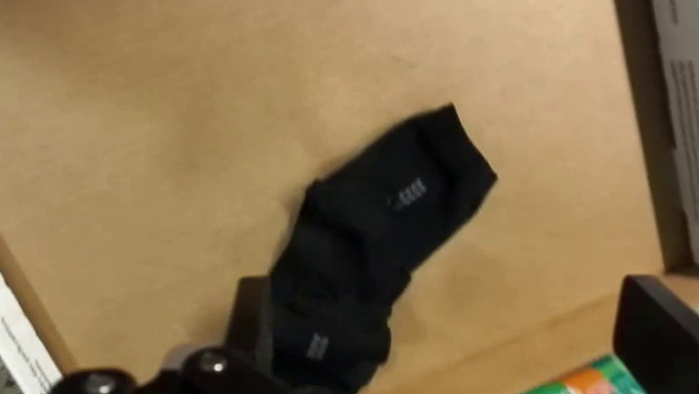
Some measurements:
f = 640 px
> Need depth of the bent black cloth sock located at (362, 246) from the camera. Report lengths in millimetres.
About 353mm.
> How far does the camera sit from point (648, 209)? Report lengths in millimetres.
About 401mm.
> Say the depth of point (551, 55). Report lengths in millimetres.
About 368mm.
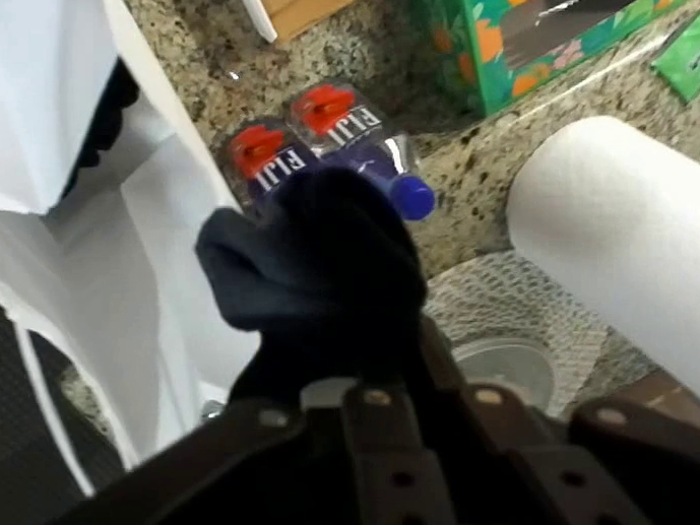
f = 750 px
> Need depth of point (441, 237) from the camera. Report lengths in millimetres.
About 699mm.
> How far does the camera sit from point (295, 96)? Report lengths in millimetres.
About 680mm.
> Say the depth of point (6, 471). Report lengths in millimetres.
About 1847mm.
